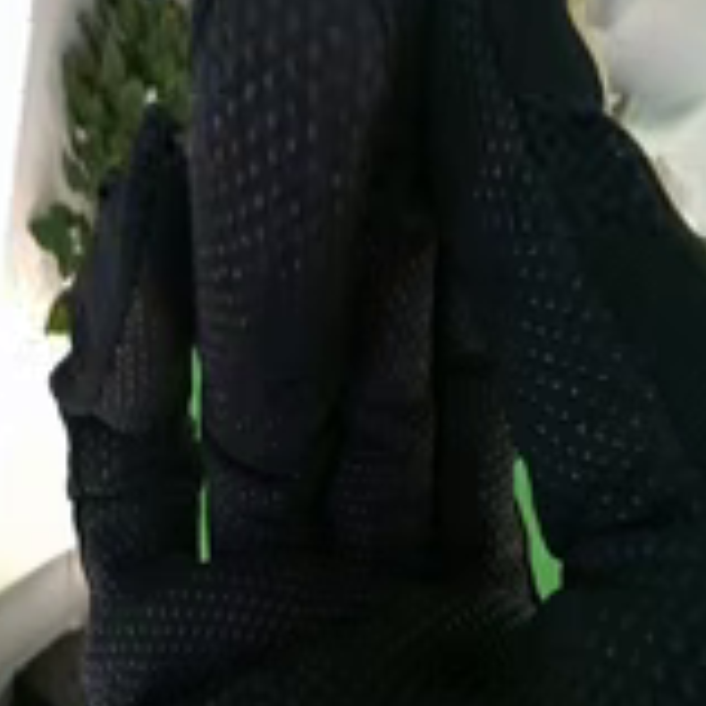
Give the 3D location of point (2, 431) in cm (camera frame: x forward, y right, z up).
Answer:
(263.7, -195.1, -24.9)

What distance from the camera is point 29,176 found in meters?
2.51

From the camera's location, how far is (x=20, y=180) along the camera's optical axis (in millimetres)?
2470

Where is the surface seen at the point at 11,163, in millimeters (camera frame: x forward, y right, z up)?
(2429, -1776, 553)

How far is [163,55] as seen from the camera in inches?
102.99

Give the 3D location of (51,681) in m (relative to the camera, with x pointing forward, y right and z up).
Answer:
(3.033, -1.885, -1.158)

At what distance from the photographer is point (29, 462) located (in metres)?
2.84

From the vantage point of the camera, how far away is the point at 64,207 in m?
2.72

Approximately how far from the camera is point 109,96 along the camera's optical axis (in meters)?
2.58

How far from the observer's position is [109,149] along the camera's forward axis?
2.65 meters

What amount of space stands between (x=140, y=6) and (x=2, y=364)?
1331 mm

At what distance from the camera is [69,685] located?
3040 millimetres

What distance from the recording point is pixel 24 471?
9.240ft
